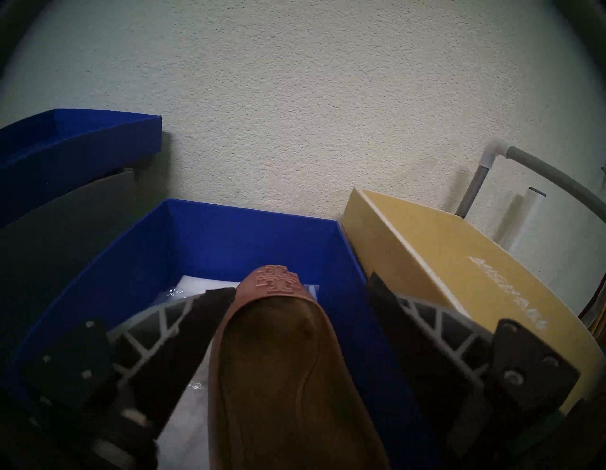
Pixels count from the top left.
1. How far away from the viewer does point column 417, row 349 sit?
7.7 cm
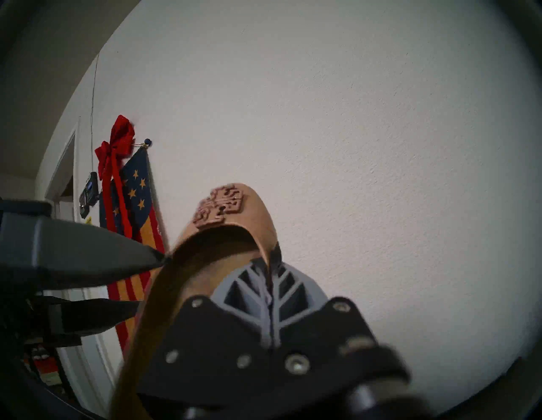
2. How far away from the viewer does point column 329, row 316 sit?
6.9 cm
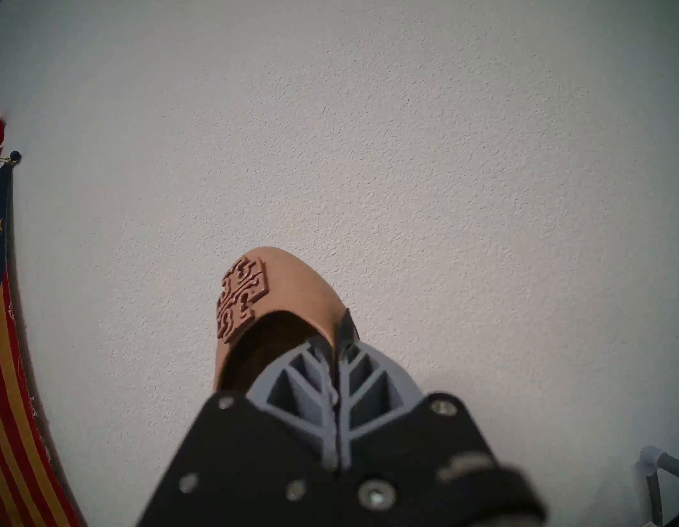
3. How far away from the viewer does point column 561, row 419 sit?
26.8 cm
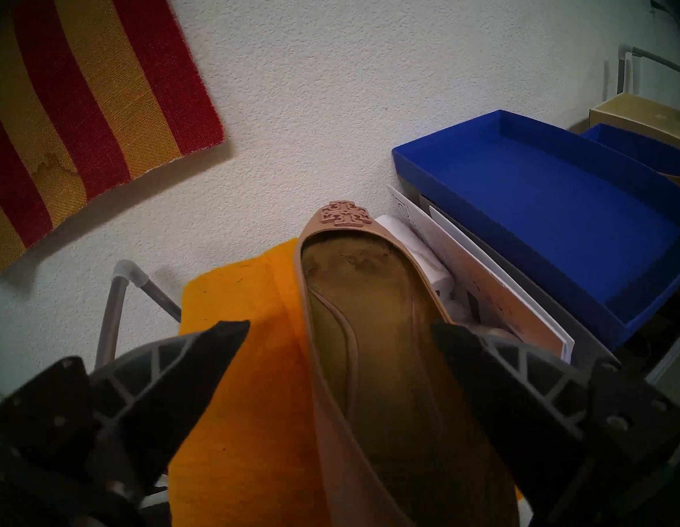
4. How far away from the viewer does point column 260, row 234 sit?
34.1 cm
